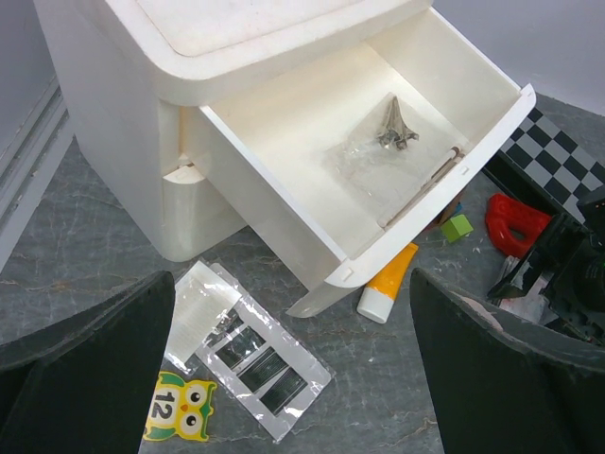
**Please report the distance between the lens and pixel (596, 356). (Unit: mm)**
74mm

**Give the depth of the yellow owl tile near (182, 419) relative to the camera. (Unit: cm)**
34.1cm

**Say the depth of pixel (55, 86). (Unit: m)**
0.515m

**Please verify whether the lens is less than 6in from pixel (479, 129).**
no

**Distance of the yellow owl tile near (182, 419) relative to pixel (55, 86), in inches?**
17.3in

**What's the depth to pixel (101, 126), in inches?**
13.4in

